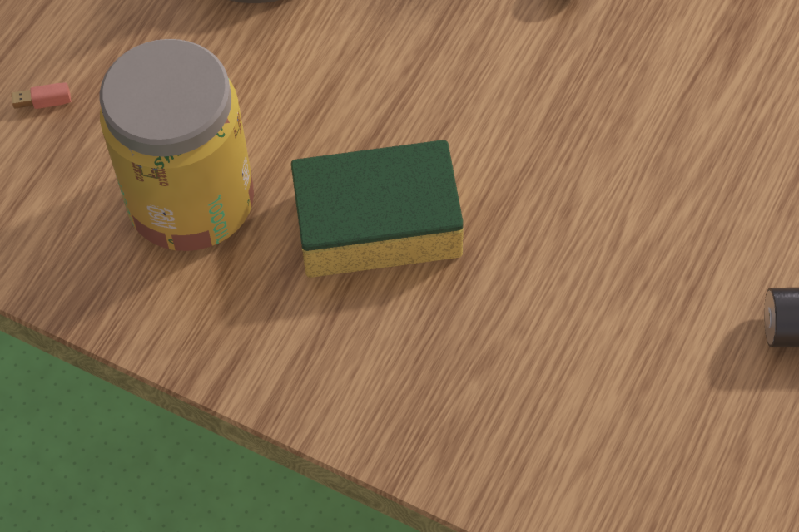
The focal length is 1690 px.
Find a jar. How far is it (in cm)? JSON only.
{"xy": [176, 144], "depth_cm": 87.9}
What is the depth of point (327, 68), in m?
1.037
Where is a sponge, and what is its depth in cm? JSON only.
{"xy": [377, 208], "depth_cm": 94.2}
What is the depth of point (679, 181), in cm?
99.0
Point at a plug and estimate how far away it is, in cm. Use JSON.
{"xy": [42, 96], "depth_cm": 101.6}
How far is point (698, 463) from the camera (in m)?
0.902
